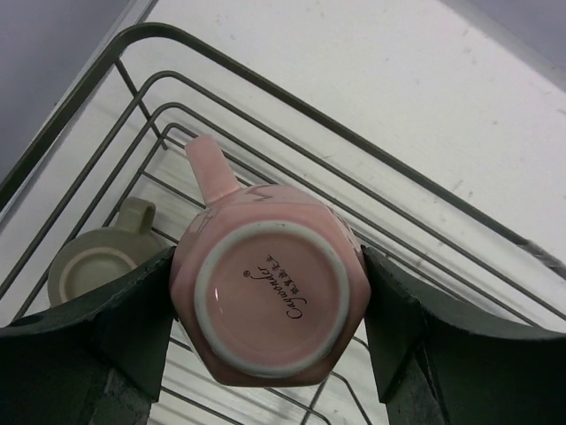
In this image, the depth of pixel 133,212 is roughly 7.8 inches.
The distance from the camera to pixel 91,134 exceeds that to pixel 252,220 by 5.8 inches.
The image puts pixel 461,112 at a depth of 12.7 inches.
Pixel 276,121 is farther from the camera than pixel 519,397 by 9.0 inches.
